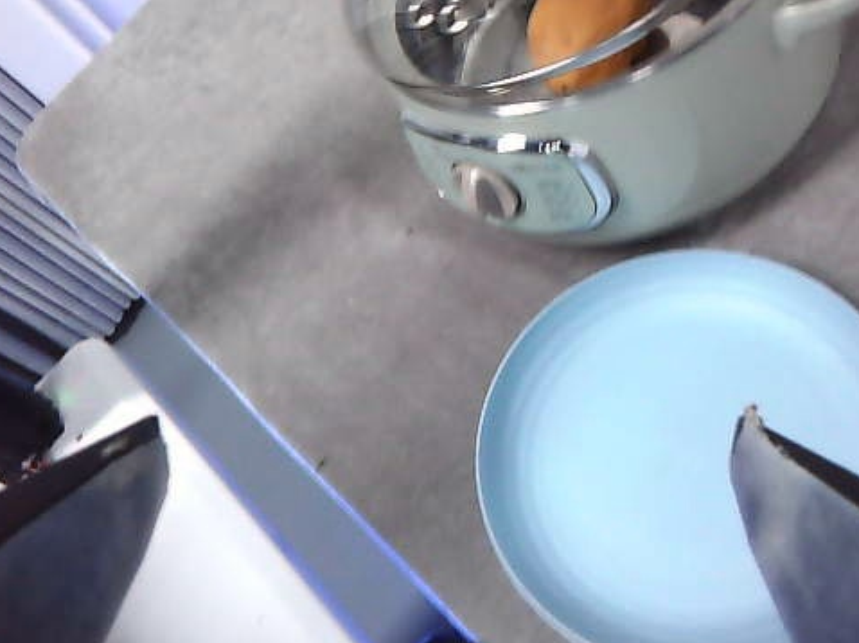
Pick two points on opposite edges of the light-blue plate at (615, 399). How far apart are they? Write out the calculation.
Physical size ~ 20.1 cm
Edges: (556, 626), (822, 284)
Size in pixels = sqrt((822 - 556)**2 + (626 - 284)**2) = 433 px
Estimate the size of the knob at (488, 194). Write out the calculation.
Physical size ~ 3.8 cm
Edges: (453, 173), (516, 211)
Size in pixels = sqrt((516 - 453)**2 + (211 - 173)**2) = 74 px
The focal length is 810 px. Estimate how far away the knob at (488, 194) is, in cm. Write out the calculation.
Depth = focal length * physical size / size in pixels = 810 * 3.8 / 74 = 41.6 cm
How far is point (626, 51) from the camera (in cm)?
41.2
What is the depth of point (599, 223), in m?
0.416
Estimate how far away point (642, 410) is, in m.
0.411
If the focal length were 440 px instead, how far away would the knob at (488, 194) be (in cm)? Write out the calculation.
Depth = focal length * physical size / size in pixels = 440 * 3.8 / 74 = 22.6 cm
